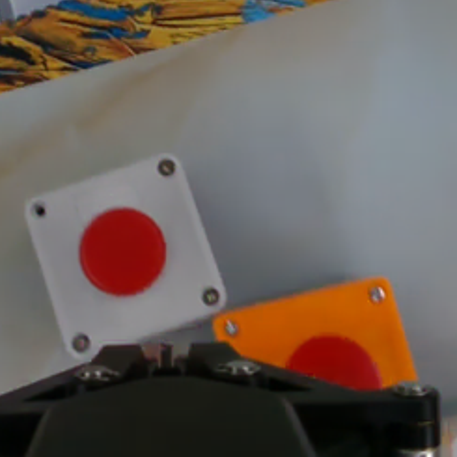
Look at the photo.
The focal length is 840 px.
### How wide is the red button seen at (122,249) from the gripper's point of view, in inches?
~1.3 inches

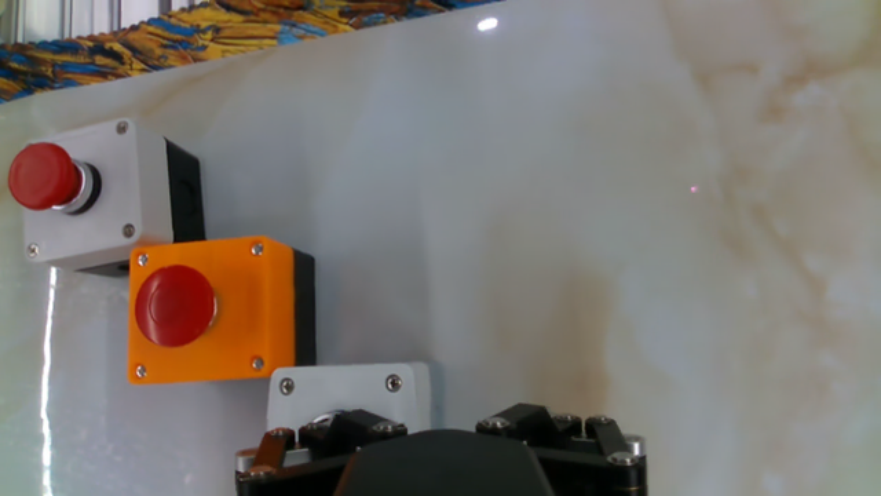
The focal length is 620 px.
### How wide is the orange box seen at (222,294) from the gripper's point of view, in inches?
~2.8 inches

